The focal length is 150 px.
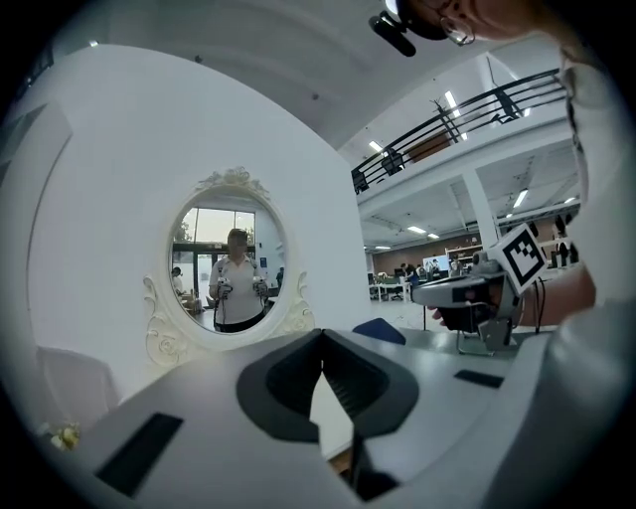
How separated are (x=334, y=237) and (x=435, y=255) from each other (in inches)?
256.99

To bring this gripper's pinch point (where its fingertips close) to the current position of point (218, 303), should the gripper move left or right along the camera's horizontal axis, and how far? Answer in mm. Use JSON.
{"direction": "left", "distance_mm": 367}

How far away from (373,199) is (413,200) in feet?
2.814

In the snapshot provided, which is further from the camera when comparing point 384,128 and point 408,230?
point 408,230

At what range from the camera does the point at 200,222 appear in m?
0.461

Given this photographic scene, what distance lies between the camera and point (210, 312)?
0.439 meters

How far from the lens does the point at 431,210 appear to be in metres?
3.281

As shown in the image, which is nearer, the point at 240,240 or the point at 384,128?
the point at 240,240

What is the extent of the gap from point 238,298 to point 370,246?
17.181ft

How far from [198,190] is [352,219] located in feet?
2.793

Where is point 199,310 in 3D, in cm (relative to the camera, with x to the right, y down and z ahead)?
(-41.0, 19.5, 41.7)

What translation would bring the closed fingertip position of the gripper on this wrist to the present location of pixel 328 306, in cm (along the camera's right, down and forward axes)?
(3.9, 20.8, 60.9)

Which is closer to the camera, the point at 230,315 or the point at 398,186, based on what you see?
the point at 230,315

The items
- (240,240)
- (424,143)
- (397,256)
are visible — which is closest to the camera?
(240,240)

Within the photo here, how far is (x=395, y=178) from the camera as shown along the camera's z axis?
2438 mm

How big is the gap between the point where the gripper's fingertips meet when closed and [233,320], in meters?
0.523

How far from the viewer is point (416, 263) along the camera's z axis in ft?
18.061

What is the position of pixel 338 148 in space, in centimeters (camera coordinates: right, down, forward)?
(62.5, -339.4, 422.7)

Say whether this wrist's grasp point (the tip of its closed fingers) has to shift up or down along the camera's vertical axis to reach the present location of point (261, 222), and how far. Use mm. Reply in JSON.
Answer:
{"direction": "up", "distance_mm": 188}

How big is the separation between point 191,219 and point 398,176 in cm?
300.1

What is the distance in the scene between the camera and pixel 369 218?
12.505ft

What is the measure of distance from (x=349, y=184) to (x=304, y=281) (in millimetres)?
799

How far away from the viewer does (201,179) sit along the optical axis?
44.2 centimetres

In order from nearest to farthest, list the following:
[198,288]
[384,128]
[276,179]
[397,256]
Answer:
[198,288], [276,179], [384,128], [397,256]

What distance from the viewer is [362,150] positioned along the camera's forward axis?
440.9 centimetres

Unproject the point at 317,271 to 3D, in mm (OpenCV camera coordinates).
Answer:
(-7, 86, 712)

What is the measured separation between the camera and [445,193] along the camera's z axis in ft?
7.690
